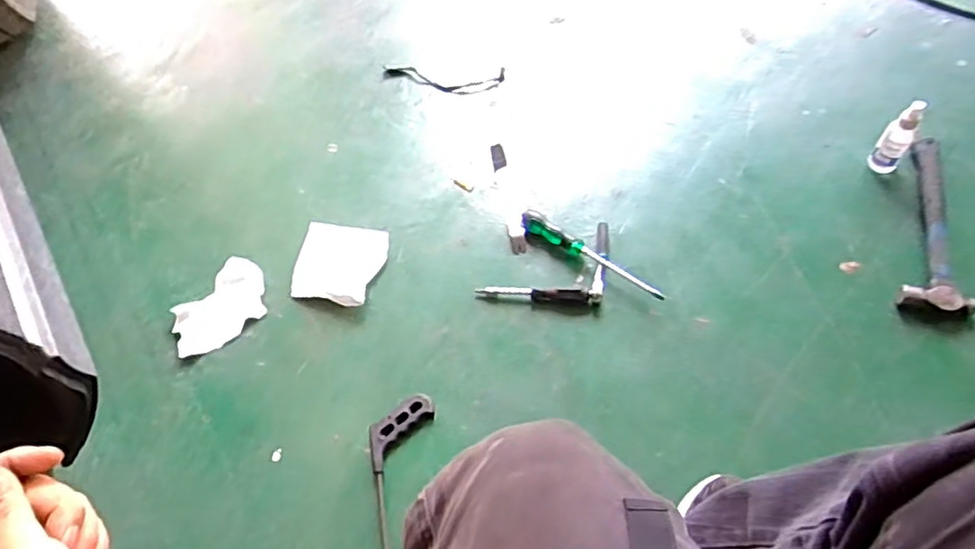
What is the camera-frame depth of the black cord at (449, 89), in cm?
125.2
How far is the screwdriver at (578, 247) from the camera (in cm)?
101.5
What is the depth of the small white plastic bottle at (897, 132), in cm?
102.1
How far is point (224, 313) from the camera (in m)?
1.006
